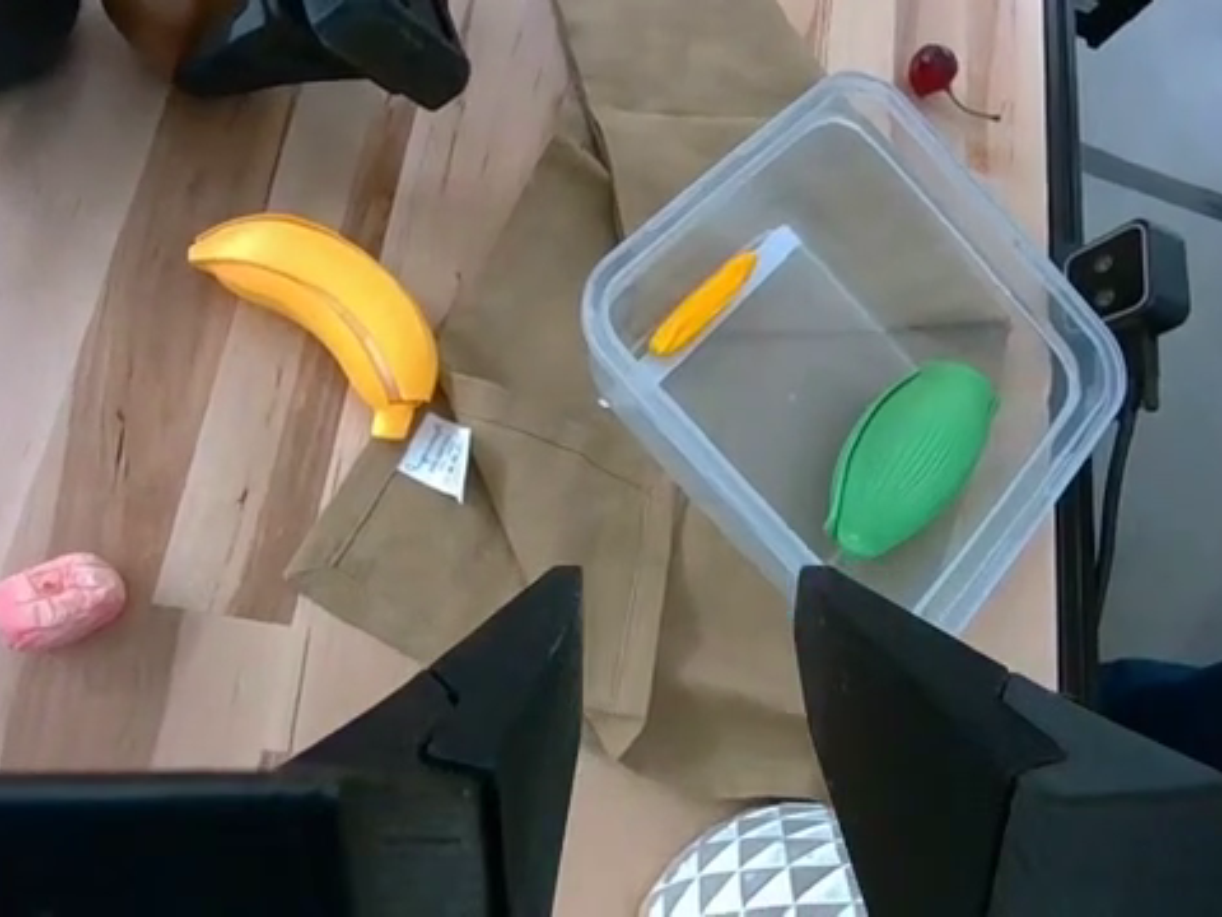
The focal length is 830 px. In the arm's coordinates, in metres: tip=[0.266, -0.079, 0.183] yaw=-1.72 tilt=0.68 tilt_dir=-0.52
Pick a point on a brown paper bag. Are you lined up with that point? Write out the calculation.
Brown paper bag: at (548, 510)
Where the gripper would land if lowered straight down: (502, 669)
Error right in the image: about 0.012 m
Error up in the image: about 0.054 m
Image right, in the arm's axes = (cos(yaw), sin(yaw)) = (cos(-1.72), sin(-1.72)) = (-0.149, -0.989)
Image up, in the arm's axes = (-sin(yaw), cos(yaw)) = (0.989, -0.149)
Move = error right * image right + error up * image up = 0.012 * (-0.149, -0.989) + 0.054 * (0.989, -0.149) = (0.052, -0.020) m
Target = tip + move = (0.266, -0.079) + (0.052, -0.020) = (0.318, -0.099) m
Length of the move = sqrt(0.052^2 + (-0.020)^2) = 0.056 m
Lined up (within 0.02 m)? 0.056 >= 0.02, so no
